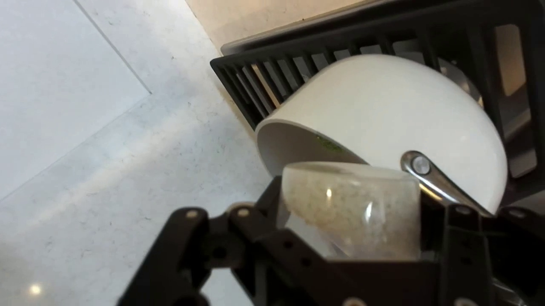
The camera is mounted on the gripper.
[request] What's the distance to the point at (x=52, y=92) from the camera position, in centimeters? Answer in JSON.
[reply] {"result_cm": 50.8}
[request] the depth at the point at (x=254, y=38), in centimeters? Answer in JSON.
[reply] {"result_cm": 48.8}
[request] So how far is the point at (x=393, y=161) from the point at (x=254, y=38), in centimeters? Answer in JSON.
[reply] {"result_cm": 36.3}
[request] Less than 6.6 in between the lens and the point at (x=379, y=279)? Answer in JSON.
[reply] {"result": true}
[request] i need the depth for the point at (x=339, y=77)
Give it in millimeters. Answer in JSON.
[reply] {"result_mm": 247}
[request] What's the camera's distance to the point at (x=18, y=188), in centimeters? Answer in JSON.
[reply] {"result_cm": 50.5}
